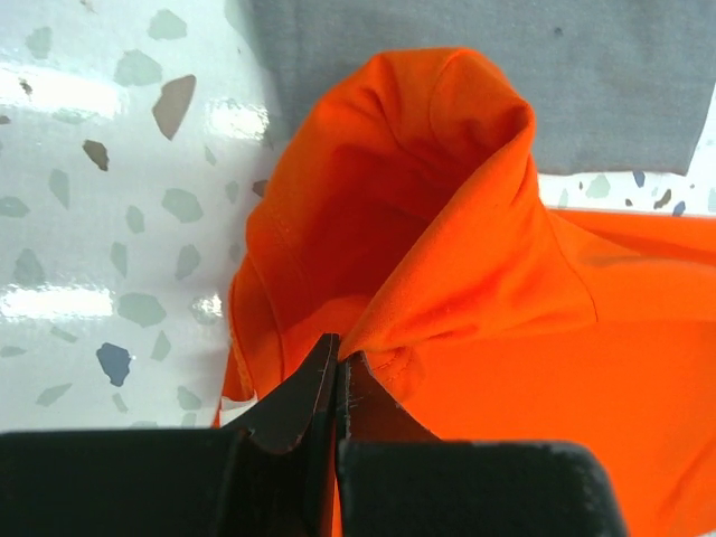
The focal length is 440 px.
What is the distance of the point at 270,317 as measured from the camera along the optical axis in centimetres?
19.8

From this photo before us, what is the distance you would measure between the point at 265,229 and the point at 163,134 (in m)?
0.057

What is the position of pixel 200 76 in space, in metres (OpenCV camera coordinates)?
(-0.068, -0.081, 0.179)

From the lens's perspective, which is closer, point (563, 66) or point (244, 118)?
point (244, 118)

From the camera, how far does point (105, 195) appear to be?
177mm

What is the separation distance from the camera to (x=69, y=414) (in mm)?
193

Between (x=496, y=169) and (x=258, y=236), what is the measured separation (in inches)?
4.01

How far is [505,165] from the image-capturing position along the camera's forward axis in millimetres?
144

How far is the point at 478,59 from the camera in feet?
0.514

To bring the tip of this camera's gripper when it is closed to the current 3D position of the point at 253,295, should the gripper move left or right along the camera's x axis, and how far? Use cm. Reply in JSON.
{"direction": "left", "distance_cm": 4.2}

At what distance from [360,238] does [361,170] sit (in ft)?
0.104

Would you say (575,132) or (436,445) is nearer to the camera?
(436,445)

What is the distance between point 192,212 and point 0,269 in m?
0.075

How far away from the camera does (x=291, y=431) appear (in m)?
0.072

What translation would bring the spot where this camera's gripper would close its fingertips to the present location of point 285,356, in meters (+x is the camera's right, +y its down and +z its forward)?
(-0.028, 0.014, 0.053)

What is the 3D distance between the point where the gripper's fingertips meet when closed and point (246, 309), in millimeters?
65

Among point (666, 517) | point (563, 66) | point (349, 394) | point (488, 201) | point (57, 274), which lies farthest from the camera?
point (666, 517)

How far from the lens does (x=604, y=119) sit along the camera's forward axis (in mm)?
255

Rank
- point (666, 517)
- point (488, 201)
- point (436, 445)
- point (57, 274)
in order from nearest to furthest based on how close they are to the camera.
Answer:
point (436, 445), point (488, 201), point (57, 274), point (666, 517)

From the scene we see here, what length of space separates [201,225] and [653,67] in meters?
0.271

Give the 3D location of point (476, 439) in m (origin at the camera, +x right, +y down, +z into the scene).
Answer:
(0.009, 0.013, 0.033)

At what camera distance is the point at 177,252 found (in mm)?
194

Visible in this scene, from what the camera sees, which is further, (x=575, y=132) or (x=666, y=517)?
(x=666, y=517)

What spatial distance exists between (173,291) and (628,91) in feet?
0.902

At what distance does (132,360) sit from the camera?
0.650 feet

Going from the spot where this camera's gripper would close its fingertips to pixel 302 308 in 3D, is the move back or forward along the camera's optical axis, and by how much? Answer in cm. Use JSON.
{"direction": "forward", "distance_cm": 5.3}

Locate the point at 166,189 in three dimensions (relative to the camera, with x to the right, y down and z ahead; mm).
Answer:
(-85, -35, 186)
